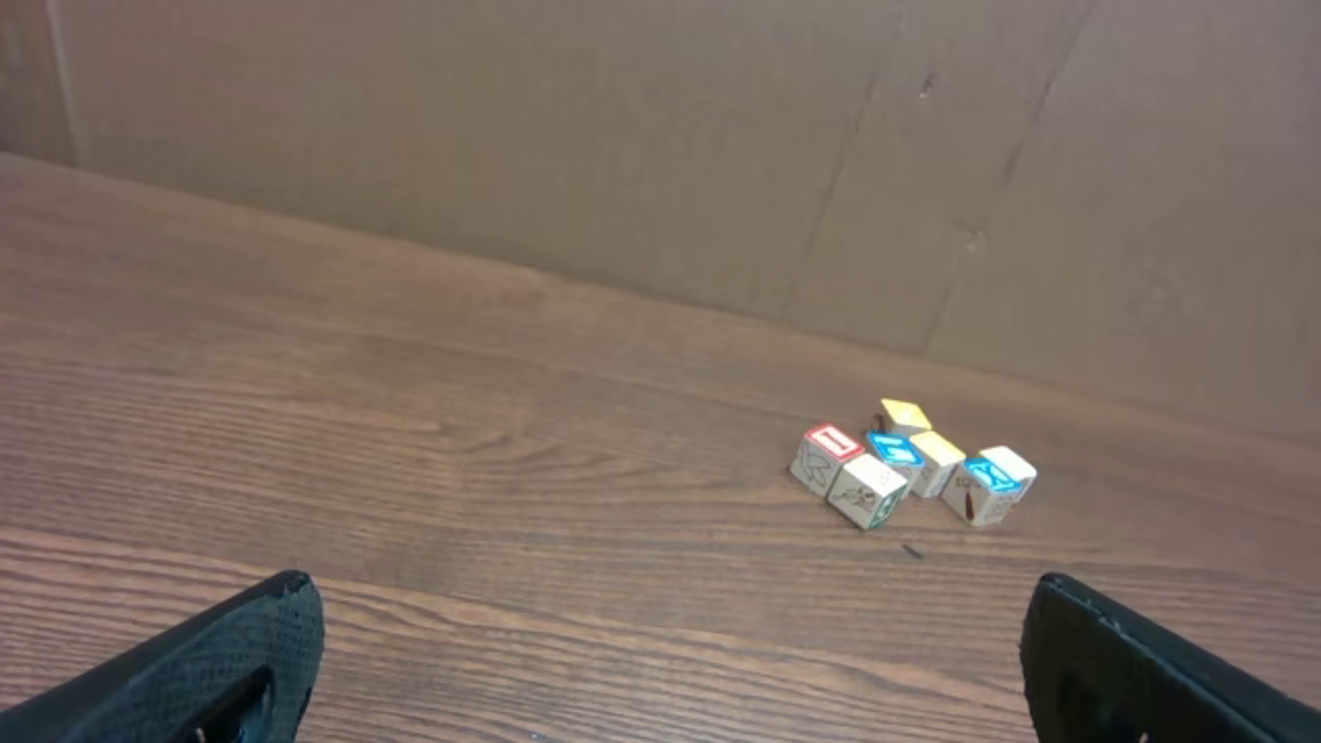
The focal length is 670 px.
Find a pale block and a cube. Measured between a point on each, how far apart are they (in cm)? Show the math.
Pale block: at (1012, 463), depth ~ 45.2 cm
Cube: at (942, 455), depth ~ 43.8 cm
Gap in the image plane ~ 5.4 cm
Depth gap = 45.2 - 43.8 = 1.4 cm
Total distance = sqrt(gap in the image plane**2 + depth gap**2) = sqrt(5.4**2 + 1.4**2) = 5.6 cm
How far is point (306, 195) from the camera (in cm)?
59.3
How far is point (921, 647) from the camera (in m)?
0.33
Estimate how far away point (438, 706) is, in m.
0.25
